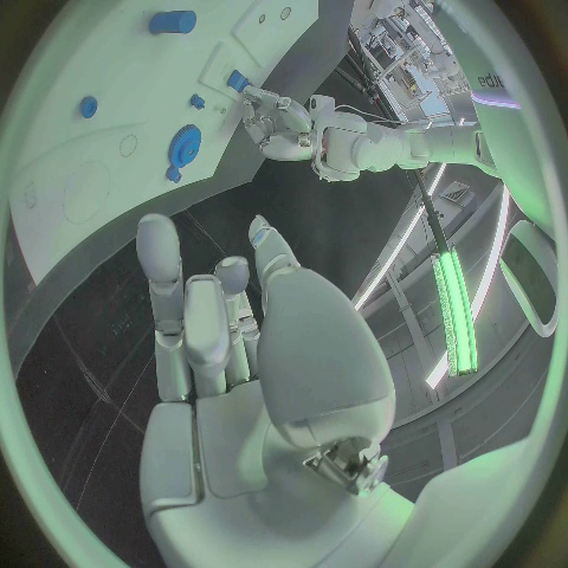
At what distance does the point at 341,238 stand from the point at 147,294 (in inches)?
45.85

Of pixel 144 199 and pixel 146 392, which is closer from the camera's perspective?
pixel 144 199

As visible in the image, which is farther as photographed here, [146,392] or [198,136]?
[146,392]

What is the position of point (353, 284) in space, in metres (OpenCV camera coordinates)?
(0.601, 0.008, 1.201)

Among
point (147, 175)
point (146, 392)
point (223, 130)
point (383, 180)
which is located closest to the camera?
point (147, 175)

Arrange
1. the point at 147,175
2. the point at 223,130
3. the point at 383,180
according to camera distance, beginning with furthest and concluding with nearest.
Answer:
the point at 383,180
the point at 223,130
the point at 147,175

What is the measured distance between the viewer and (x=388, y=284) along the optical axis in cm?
257.5

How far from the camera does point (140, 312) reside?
1.780 ft

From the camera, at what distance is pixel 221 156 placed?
338mm

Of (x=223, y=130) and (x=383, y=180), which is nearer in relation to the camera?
(x=223, y=130)

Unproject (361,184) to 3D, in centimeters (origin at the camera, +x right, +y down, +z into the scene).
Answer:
(55.1, -52.7, 89.7)

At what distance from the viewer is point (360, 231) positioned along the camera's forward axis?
40.72 inches

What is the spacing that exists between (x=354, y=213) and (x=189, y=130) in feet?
3.460

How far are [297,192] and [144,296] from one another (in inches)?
36.46

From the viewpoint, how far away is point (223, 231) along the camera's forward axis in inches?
36.53

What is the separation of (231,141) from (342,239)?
36.28 inches

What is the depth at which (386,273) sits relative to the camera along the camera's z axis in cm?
243.3

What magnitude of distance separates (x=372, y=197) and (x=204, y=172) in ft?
3.509

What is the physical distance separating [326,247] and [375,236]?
1.367ft

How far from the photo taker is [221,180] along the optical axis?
443 mm

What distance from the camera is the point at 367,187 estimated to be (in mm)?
909

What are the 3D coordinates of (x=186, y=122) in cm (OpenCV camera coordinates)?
(-13.3, -18.7, 16.4)

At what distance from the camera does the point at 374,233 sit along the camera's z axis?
1049 mm
